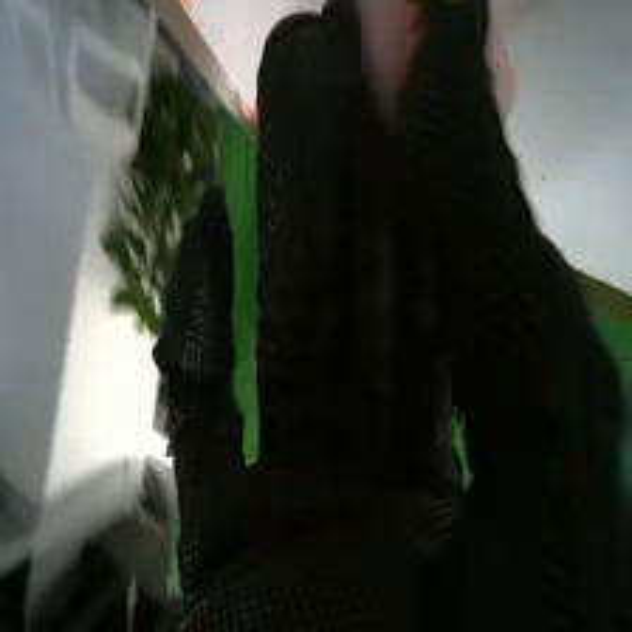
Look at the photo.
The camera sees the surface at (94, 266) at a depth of 7.7 ft.
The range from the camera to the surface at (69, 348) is 7.6 ft.
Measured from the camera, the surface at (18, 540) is 7.8 ft away.
